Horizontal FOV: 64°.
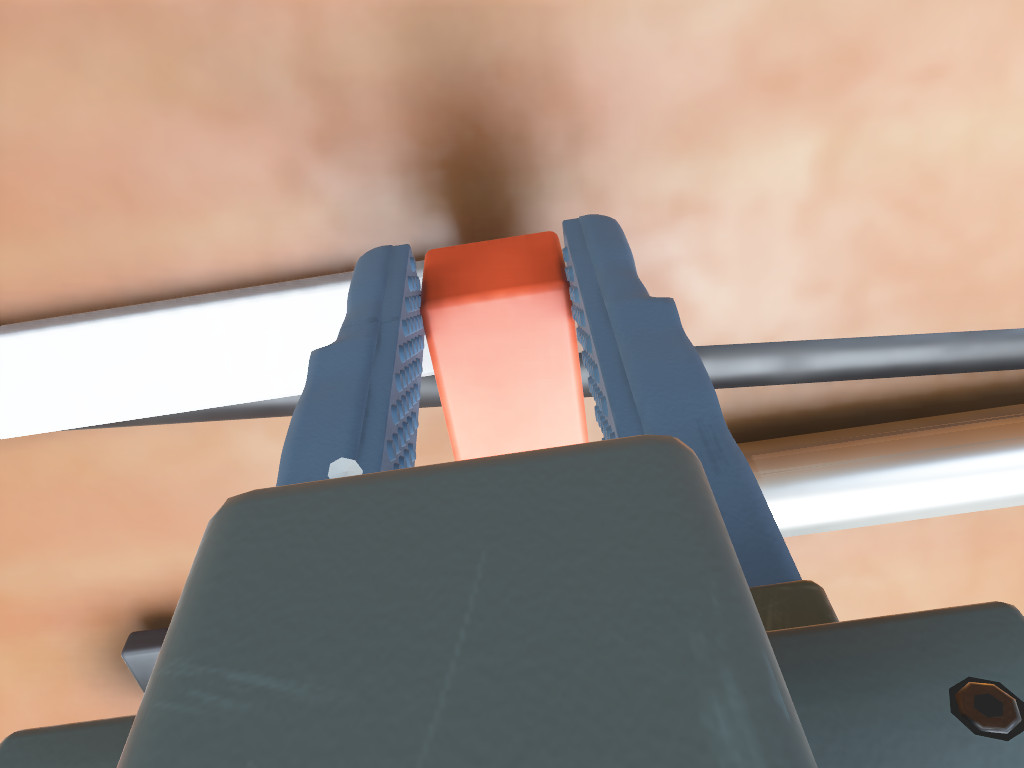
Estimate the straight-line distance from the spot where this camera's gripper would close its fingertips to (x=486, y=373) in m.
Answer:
0.021

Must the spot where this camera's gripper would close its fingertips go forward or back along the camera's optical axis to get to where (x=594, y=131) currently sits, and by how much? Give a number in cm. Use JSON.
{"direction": "forward", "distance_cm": 2.1}

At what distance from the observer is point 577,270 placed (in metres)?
0.142

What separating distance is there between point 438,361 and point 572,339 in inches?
1.08

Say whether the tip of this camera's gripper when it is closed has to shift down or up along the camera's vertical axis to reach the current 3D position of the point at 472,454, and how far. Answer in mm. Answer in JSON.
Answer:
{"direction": "down", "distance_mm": 39}

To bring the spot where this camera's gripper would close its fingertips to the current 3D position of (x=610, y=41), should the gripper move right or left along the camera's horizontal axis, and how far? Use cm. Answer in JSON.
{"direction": "right", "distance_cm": 2.5}

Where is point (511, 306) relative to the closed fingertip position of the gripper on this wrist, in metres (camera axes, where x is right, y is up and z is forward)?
(0.004, -0.008, -0.008)

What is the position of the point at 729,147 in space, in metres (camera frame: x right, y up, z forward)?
(0.051, 0.055, 0.191)

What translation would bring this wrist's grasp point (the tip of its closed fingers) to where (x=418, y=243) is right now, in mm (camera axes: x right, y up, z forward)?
(-19, 11, 33)

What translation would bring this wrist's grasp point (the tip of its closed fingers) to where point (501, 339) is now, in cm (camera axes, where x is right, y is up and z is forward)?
(0.2, -1.5, -0.4)

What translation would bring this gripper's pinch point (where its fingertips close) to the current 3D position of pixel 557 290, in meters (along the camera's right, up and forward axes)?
(0.013, -0.006, -0.009)

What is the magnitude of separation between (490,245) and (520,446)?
4.4 cm

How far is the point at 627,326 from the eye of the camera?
4.84 inches

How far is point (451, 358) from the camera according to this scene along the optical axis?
0.165 meters

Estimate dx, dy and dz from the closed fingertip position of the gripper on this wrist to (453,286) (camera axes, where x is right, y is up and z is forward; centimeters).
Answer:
(-0.8, -0.4, -0.4)

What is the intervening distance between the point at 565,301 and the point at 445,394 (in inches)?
1.26

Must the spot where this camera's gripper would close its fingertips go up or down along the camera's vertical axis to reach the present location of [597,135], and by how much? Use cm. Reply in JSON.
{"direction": "up", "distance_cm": 3.4}

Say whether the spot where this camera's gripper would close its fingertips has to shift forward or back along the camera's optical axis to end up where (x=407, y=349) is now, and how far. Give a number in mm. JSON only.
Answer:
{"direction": "back", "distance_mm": 31}

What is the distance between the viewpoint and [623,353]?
117 mm

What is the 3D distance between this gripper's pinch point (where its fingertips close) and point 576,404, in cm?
3.4
